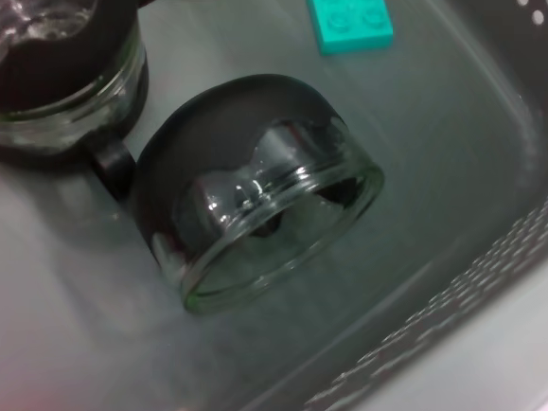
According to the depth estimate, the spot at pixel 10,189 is 21.8 cm from the camera.
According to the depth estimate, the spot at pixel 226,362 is 20.2 cm from the camera.
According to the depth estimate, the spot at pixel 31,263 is 20.9 cm from the camera.
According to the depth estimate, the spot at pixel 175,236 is 16.3 cm from the camera.
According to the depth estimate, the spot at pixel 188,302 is 17.1 cm from the camera.
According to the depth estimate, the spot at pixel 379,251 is 22.1 cm from the camera.
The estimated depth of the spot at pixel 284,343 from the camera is 20.6 cm.
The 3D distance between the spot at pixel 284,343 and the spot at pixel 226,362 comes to 2.1 cm.
